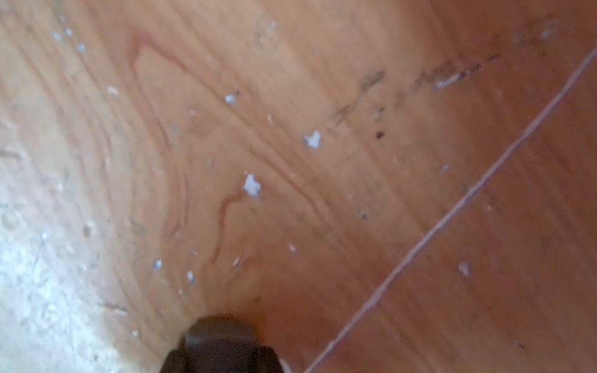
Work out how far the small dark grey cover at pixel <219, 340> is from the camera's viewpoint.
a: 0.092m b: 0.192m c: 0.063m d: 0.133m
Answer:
a
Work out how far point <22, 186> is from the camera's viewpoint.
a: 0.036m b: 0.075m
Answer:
b
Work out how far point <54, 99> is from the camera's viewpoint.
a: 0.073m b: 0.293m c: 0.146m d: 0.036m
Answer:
a
